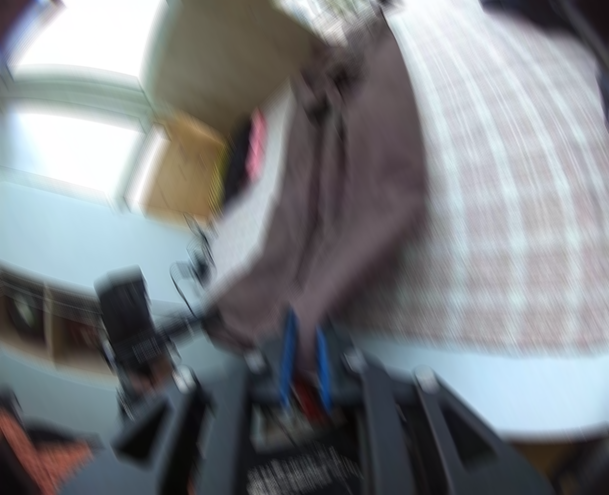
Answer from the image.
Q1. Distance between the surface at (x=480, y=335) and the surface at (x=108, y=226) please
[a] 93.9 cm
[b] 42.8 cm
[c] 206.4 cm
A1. a

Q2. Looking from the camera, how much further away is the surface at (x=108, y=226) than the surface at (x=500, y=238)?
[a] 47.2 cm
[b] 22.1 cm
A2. a

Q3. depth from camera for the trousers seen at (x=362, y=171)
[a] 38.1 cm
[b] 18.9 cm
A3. b

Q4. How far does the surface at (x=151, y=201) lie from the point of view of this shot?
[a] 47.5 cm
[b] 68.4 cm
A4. b

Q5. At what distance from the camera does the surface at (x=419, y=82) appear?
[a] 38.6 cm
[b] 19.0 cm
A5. b

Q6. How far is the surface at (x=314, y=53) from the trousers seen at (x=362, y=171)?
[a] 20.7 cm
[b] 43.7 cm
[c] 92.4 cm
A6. b

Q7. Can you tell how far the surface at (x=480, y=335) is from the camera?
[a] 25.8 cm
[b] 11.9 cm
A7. b

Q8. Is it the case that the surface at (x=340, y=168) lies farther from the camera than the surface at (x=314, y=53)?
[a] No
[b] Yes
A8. a

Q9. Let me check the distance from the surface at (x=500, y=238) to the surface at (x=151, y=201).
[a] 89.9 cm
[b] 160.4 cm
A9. a

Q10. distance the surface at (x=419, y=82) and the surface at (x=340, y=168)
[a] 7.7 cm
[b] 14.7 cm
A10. b

